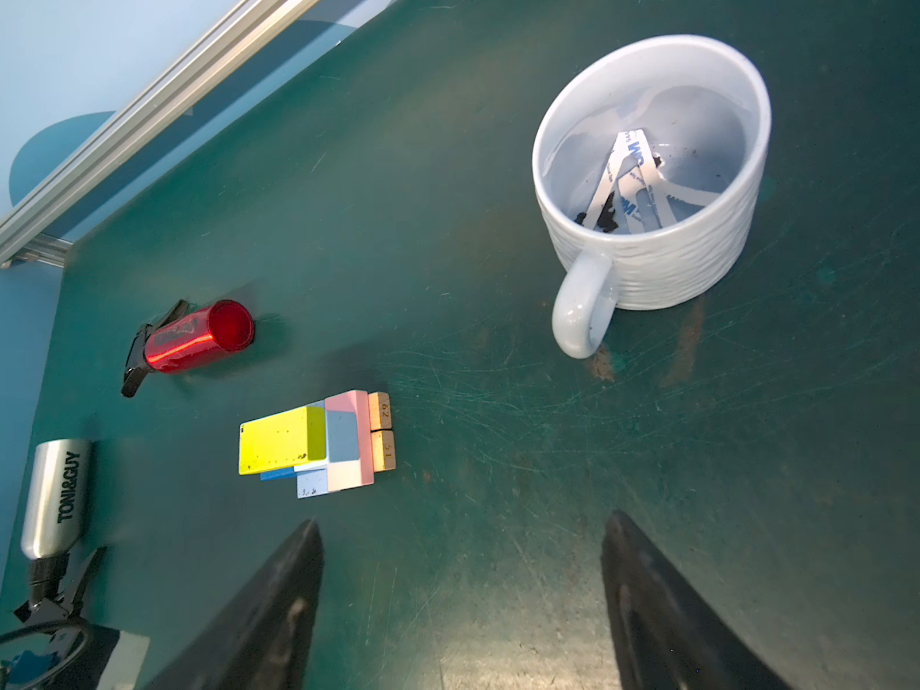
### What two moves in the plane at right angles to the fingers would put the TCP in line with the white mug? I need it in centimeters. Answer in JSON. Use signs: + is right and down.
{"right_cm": 11, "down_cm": -10}

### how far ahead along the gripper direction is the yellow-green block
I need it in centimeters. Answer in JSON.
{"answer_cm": 12}

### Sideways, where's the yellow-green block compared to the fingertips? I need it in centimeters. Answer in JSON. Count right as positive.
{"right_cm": -10}

